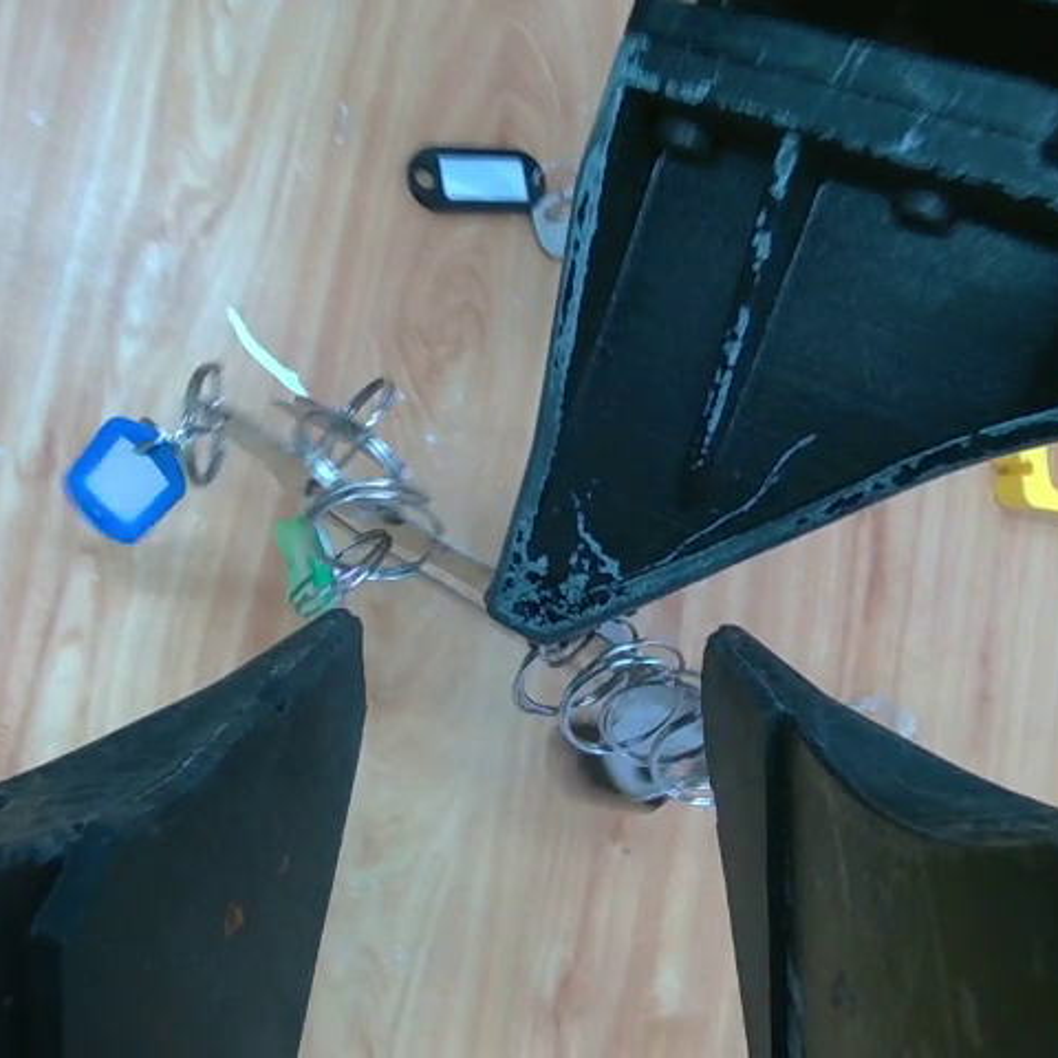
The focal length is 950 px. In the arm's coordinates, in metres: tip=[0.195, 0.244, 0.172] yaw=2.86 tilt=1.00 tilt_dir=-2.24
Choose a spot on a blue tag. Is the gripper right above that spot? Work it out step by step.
Blue tag: at (120, 474)
Spot straight below the gripper: (530, 637)
Error right in the image ~ -0.050 m
Error up in the image ~ 0.033 m
Image right, in the arm's axes = (cos(yaw), sin(yaw)) = (cos(2.86), sin(2.86)) = (-0.961, 0.278)
Image up, in the arm's axes = (-sin(yaw), cos(yaw)) = (-0.278, -0.961)
Move = error right * image right + error up * image up = -0.050 * (-0.961, 0.278) + 0.033 * (-0.278, -0.961) = (0.039, -0.046) m
Target = tip + move = (0.195, 0.244) + (0.039, -0.046) = (0.234, 0.198) m
Length of the move = sqrt(0.039**2 + (-0.046)**2) = 0.060 m
Lined up (within 0.02 m)? 0.060 >= 0.02, so no
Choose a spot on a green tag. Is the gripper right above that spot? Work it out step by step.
Green tag: at (300, 534)
Spot straight below the gripper: (530, 637)
Error right in the image ~ 0.002 m
Error up in the image ~ 0.017 m
Image right, in the arm's axes = (cos(yaw), sin(yaw)) = (cos(2.86), sin(2.86)) = (-0.961, 0.278)
Image up, in the arm's axes = (-sin(yaw), cos(yaw)) = (-0.278, -0.961)
Move = error right * image right + error up * image up = 0.002 * (-0.961, 0.278) + 0.017 * (-0.278, -0.961) = (-0.007, -0.016) m
Target = tip + move = (0.195, 0.244) + (-0.007, -0.016) = (0.188, 0.228) m
Length of the move = sqrt((-0.007)**2 + (-0.016)**2) = 0.017 m
Lined up (within 0.02 m)? 0.017 < 0.02, so yes
